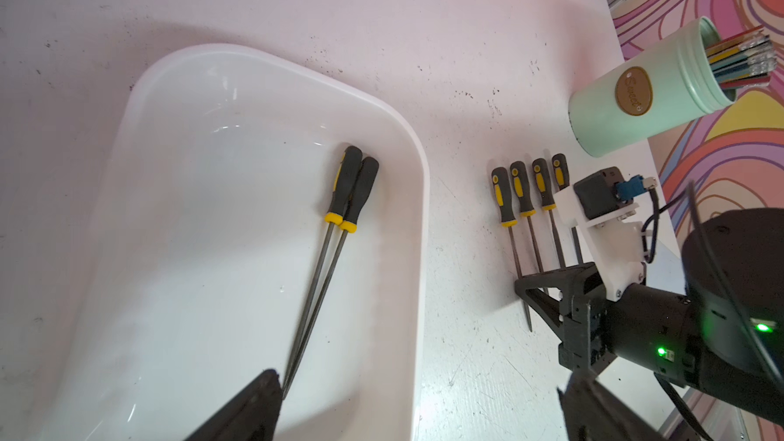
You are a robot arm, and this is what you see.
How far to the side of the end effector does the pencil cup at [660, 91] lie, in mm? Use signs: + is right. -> 287
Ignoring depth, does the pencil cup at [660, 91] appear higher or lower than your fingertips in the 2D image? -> higher
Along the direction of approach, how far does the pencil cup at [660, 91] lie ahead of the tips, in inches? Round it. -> 13
